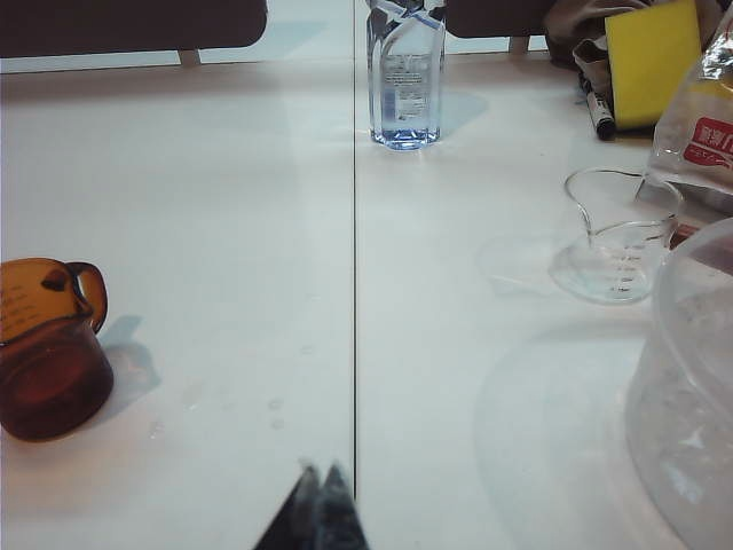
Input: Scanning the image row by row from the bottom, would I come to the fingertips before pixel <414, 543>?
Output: no
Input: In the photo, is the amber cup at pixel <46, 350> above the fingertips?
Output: yes
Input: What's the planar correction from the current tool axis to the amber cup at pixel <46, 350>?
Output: left: 12.7 cm, then down: 5.7 cm
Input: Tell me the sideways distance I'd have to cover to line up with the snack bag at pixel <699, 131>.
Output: right: 21.5 cm
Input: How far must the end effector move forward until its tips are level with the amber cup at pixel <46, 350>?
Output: approx. 10.1 cm
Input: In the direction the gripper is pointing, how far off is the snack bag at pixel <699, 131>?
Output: approx. 28.0 cm
